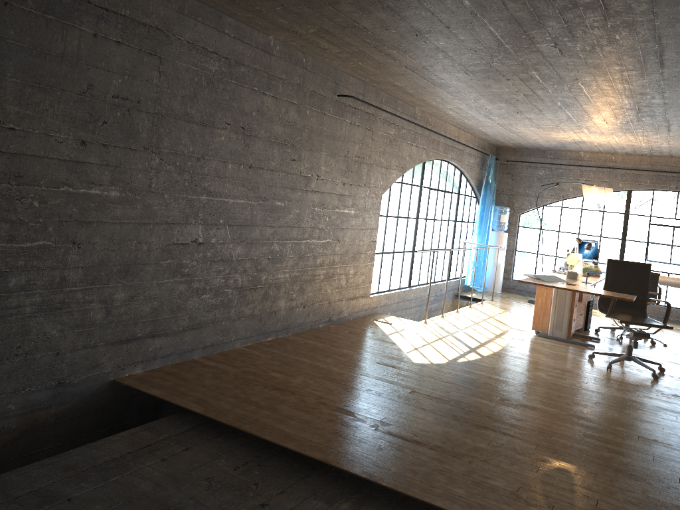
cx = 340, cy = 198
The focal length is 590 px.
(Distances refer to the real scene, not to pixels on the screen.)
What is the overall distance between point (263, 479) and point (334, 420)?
28.6 inches

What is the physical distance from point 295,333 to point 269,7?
9.66ft

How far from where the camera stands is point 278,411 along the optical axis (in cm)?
348

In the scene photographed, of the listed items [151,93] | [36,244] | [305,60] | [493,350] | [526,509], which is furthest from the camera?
[493,350]

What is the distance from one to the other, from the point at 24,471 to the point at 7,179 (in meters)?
1.40

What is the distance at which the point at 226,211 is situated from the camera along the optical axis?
175 inches

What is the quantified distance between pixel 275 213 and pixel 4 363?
2.38 metres

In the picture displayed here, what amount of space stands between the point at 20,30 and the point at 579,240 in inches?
272

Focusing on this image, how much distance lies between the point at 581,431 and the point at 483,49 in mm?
2702

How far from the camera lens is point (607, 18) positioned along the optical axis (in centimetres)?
340

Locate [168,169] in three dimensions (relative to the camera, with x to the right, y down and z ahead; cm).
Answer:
(-114, -19, 391)

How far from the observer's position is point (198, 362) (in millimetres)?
4240

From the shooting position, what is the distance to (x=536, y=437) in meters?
3.55

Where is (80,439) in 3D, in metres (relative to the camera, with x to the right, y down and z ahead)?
(-1.57, 1.45, 3.53)

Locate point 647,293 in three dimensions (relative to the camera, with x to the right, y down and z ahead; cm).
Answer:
(306, 95, 583)

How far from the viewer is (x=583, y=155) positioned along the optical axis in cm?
972

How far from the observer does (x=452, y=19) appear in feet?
12.3

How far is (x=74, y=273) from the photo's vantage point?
338cm

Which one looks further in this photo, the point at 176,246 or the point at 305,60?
the point at 305,60

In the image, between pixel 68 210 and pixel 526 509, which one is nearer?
pixel 526 509

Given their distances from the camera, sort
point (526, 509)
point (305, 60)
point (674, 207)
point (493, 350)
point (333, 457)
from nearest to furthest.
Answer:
point (526, 509)
point (333, 457)
point (305, 60)
point (493, 350)
point (674, 207)

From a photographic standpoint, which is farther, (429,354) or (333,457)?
(429,354)

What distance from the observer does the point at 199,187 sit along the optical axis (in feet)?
13.7
